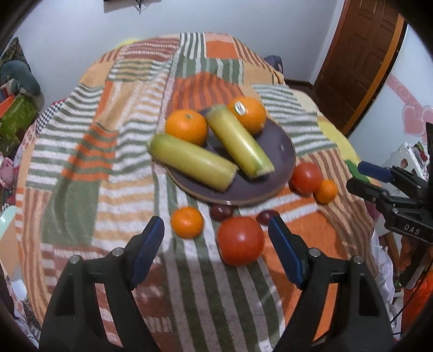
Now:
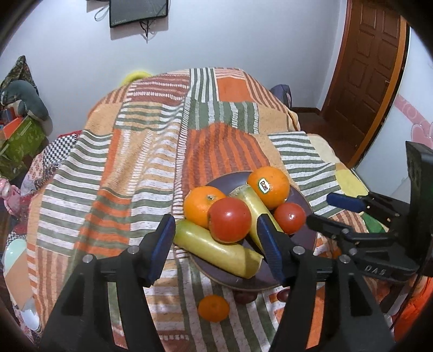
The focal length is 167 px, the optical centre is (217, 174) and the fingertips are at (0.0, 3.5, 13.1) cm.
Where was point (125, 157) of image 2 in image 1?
[116, 100]
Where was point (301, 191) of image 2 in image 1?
[280, 126]
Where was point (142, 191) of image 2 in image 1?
[129, 122]
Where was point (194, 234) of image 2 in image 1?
[171, 144]
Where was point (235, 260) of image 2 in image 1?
[210, 166]
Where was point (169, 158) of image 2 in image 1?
[156, 98]
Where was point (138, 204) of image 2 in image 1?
[124, 134]
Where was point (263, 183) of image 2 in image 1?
[239, 106]
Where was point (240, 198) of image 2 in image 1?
[217, 116]
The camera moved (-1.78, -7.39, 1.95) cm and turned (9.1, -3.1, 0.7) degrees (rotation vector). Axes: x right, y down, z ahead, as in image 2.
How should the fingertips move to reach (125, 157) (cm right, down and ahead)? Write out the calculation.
Match in image 1: (116, 100)
Lens distortion: too large to triangulate
Depth by eye ~ 29.2 cm
Right of the camera ~ -18.0 cm
Down from the camera ~ -3.3 cm
From the fingertips = (right, down, depth) - fingertips = (-18.0, -3.3, 29.2) - (0.0, 3.5, 13.1) = (-18.0, -6.8, 16.1) cm
Would the fingertips close on that exact spot? no
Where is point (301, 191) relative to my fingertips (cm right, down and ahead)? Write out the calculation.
Match in image 1: (280, 126)
Lens distortion: too large to triangulate
Depth by eye ~ 26.8 cm
Right of the camera ~ 15.1 cm
Down from the camera ~ 3.1 cm
From the fingertips = (right, down, depth) - fingertips = (15.1, 3.1, 26.8) - (0.0, 3.5, 13.1) = (15.1, -0.4, 13.7) cm
Would the fingertips close on that exact spot? no
